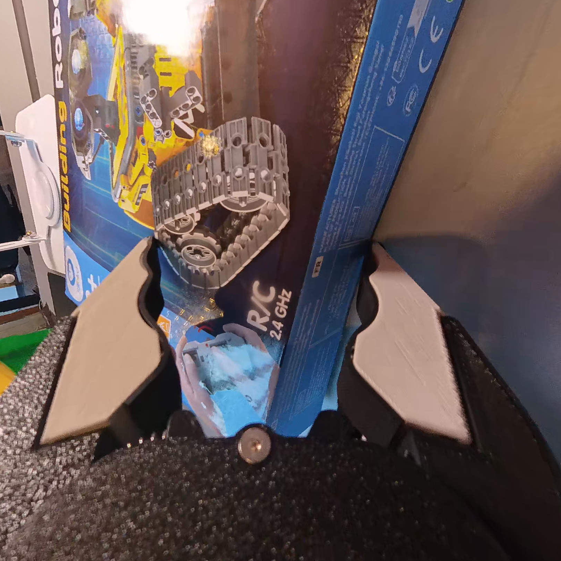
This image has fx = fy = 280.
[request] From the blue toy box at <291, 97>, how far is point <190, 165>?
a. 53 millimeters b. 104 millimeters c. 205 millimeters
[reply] a.
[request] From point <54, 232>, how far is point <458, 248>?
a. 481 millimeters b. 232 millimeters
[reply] a.
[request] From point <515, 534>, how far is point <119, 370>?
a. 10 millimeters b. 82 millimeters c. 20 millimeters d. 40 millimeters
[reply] b.
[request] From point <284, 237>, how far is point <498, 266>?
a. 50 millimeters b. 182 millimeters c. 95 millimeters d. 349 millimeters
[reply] c.
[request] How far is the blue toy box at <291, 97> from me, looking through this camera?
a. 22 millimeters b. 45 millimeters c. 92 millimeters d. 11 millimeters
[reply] c.
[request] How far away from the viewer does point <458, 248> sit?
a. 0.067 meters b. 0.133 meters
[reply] b.
